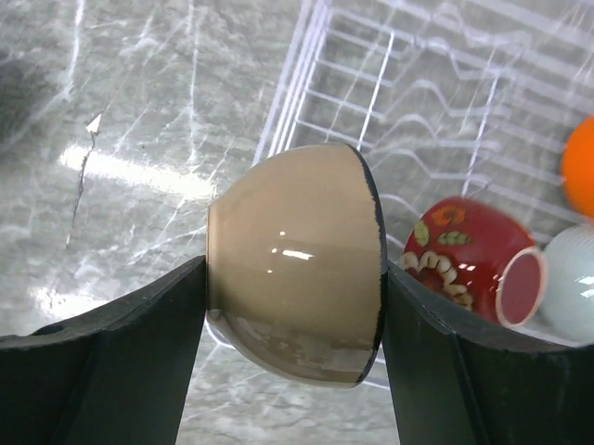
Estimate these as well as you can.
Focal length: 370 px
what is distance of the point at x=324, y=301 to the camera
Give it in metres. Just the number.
0.124
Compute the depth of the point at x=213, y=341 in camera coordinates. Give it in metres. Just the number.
0.341
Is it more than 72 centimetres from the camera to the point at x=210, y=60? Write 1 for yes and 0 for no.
0
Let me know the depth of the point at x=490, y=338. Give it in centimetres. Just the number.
7.1
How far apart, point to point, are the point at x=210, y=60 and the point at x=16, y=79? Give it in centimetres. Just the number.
17.4
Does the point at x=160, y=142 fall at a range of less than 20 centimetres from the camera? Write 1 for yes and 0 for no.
0
